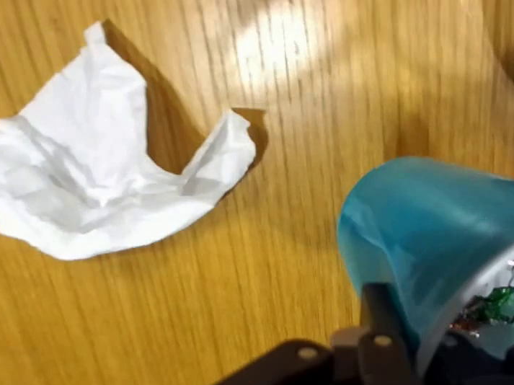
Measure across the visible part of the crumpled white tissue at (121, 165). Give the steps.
Physical span ≈ 11.9 cm
Endpoints: (54, 76), (172, 234)
Span in the image = sqrt((172 - 54)^2 + (234 - 76)^2) = 197 px
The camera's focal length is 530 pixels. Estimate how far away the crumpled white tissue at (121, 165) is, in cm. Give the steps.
Distance from the camera = focal length * physical span / span in the image = 530 * 11.9 / 197 = 32.0 cm
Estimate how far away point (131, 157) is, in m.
0.33
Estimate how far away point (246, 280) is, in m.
0.39
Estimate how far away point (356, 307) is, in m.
0.38
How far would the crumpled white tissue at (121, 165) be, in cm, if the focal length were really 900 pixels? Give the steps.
Distance from the camera = focal length * physical span / span in the image = 900 * 11.9 / 197 = 54.4 cm
